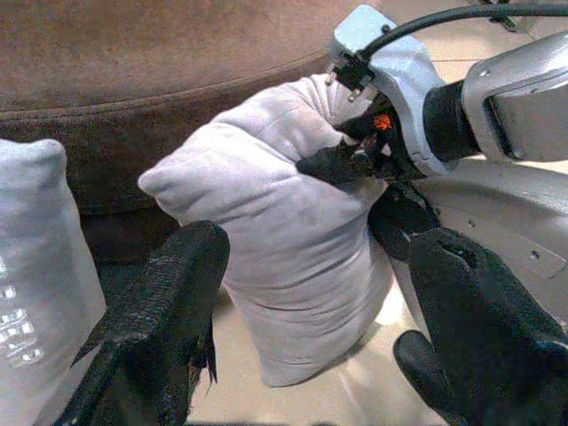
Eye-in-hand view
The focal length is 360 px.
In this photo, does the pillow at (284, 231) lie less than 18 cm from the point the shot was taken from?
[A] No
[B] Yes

[A]

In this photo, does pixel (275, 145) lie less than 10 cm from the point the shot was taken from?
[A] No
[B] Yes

[A]

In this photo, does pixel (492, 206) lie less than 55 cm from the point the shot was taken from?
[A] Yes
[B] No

[A]

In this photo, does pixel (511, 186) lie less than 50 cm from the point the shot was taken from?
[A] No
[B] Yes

[B]

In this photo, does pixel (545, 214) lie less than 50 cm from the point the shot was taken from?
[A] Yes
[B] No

[A]

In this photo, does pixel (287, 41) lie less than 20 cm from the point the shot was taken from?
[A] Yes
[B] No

[B]

